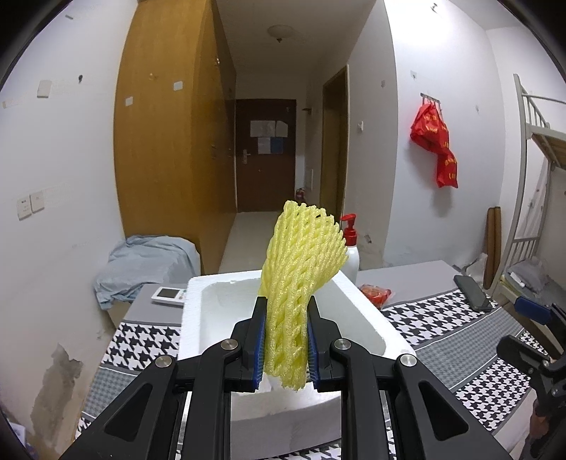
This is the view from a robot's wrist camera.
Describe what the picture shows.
A black gripper holds a yellow, textured item above a white box on a table in a room with white walls and a tall wooden cabinet.
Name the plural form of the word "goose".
Geese
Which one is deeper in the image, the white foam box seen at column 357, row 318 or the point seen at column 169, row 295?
The point seen at column 169, row 295
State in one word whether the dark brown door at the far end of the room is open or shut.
Shut
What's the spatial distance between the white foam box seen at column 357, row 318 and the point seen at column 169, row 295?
Roughly 0.404 m
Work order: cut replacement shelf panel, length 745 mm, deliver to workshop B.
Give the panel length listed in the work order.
745 mm
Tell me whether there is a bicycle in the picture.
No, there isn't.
